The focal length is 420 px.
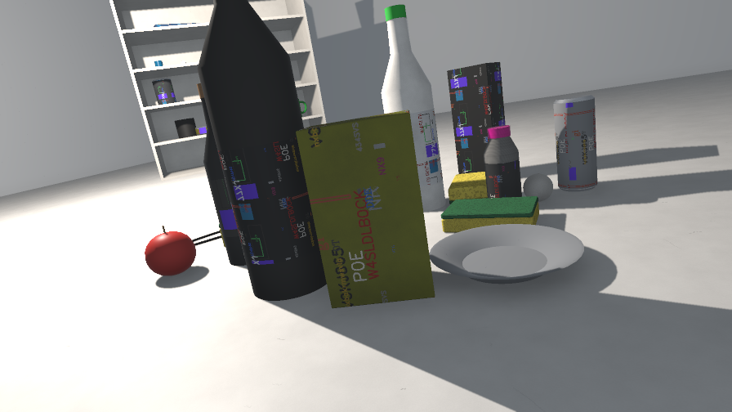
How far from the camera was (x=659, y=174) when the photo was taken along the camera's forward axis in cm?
62.8

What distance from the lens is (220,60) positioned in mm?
366

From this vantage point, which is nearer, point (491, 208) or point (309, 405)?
point (309, 405)

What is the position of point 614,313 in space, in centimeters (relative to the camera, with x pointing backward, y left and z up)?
(-30.5, -18.1, -7.8)

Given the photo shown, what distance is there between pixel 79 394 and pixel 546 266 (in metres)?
0.397

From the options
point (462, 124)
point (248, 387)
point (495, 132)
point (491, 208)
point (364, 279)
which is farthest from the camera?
point (462, 124)

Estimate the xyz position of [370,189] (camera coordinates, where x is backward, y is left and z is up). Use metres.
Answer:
(-0.353, -0.004, 0.014)

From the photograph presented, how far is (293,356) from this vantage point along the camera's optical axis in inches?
12.58

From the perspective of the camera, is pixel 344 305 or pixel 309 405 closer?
pixel 309 405

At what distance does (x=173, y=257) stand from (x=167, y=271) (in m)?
0.022

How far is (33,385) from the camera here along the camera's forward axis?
0.342 m

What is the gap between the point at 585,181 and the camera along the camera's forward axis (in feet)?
1.979

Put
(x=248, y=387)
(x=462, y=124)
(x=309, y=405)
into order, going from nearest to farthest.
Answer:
(x=309, y=405) → (x=248, y=387) → (x=462, y=124)

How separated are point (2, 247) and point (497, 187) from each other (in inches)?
41.62

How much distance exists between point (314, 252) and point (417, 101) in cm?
29.6

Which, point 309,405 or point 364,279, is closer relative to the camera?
point 309,405

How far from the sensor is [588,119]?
583 mm

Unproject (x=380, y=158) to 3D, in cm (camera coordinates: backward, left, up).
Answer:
(-34.5, -1.2, 3.9)

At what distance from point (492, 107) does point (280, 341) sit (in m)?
0.563

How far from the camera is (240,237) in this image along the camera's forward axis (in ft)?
1.397

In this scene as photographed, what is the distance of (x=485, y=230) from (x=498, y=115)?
1.181ft

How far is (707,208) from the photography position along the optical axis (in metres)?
0.467

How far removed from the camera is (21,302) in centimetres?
54.6
